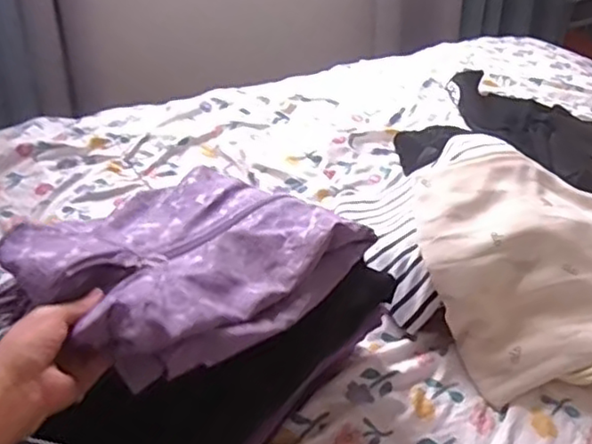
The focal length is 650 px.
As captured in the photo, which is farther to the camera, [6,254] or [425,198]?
[425,198]

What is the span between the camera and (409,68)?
4.470 feet

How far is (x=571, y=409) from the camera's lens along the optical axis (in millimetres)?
711

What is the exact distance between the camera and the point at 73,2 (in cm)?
156.3

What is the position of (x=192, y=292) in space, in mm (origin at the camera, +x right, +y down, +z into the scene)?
(-85, 58, 613)

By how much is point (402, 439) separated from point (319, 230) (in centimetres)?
23.6

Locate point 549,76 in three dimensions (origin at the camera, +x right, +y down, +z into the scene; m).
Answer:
(0.565, -0.321, 1.353)

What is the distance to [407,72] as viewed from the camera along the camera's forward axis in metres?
1.35

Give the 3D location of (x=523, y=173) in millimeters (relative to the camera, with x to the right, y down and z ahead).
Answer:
(313, -65, 854)

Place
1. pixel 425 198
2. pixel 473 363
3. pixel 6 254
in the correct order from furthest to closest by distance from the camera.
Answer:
1. pixel 425 198
2. pixel 473 363
3. pixel 6 254

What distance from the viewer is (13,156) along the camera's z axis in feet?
3.47

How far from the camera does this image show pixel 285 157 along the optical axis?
1.09 metres

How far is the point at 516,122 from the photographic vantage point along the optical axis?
3.732ft

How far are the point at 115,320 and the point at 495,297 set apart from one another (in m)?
0.42

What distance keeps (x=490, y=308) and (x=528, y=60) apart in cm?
88.5

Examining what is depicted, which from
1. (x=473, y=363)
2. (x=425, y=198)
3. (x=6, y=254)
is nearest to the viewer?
(x=6, y=254)

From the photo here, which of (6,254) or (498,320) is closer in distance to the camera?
(6,254)

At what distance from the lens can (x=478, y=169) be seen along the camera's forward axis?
84.9 cm

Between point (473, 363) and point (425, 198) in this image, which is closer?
point (473, 363)

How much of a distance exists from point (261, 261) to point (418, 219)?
0.795 feet

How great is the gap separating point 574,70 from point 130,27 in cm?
109.0

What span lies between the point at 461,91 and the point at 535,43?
426mm

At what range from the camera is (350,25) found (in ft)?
6.20
